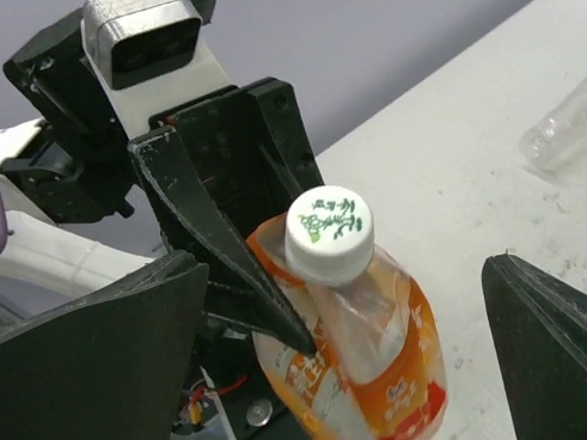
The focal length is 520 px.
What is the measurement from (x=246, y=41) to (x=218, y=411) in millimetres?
485

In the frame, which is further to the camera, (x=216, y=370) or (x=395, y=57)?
(x=395, y=57)

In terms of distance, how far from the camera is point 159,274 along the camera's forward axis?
126 millimetres

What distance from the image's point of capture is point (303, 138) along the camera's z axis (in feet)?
0.880

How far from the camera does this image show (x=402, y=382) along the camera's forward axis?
0.669 feet

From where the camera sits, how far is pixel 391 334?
0.195m

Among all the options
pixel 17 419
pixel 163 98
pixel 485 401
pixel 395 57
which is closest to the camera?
pixel 17 419

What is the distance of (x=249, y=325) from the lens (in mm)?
259

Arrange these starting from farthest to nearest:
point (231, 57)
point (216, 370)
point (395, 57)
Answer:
point (395, 57)
point (231, 57)
point (216, 370)

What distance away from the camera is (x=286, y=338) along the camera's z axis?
242 mm

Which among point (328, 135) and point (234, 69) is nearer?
point (234, 69)

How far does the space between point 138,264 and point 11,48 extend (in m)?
0.310

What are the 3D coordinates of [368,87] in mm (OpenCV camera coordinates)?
(128, -222, 855)

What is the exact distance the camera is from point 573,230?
1.758 ft

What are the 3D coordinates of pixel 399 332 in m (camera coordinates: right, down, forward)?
(0.041, 0.043, 0.198)

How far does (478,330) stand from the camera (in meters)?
0.515

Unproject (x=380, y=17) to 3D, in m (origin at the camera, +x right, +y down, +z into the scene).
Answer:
(0.139, -0.321, 0.799)

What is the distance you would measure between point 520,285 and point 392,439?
4.88 inches

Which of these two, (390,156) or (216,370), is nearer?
(216,370)

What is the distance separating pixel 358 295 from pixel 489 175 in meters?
0.517

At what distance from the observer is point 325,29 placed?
772mm

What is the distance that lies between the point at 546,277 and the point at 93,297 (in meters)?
0.097

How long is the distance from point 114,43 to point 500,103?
0.639 m
